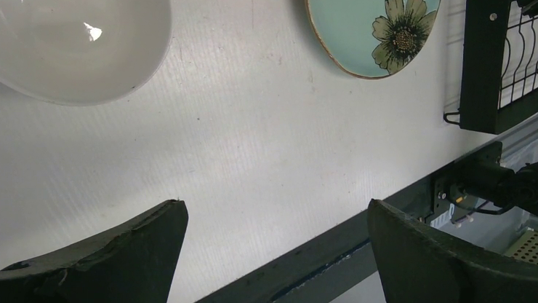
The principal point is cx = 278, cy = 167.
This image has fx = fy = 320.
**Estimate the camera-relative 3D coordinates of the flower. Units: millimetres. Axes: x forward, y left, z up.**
(375, -147, 165)

